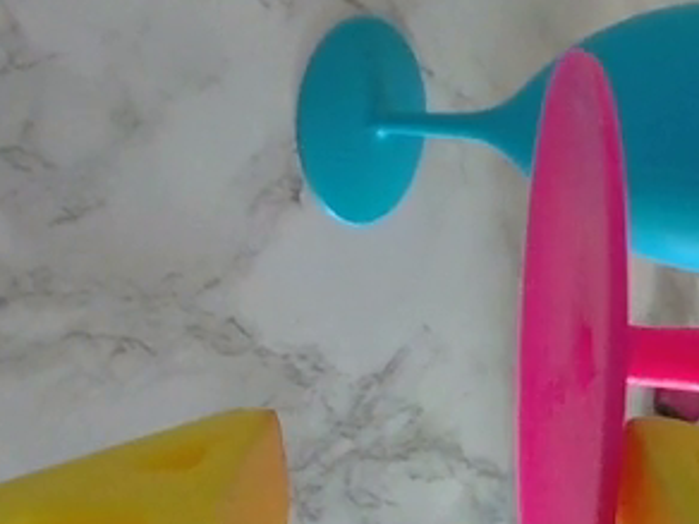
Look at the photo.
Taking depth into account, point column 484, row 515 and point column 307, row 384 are 16.4 cm apart.
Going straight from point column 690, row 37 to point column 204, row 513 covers 21.1 cm.
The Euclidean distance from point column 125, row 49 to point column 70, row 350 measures 8.0 cm.
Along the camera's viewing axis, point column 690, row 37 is 24.0 cm out.
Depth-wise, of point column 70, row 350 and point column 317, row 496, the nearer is point column 70, row 350.
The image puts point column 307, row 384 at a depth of 33.2 cm.
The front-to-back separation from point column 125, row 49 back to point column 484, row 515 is 20.2 cm.
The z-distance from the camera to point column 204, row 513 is 7.3 cm.
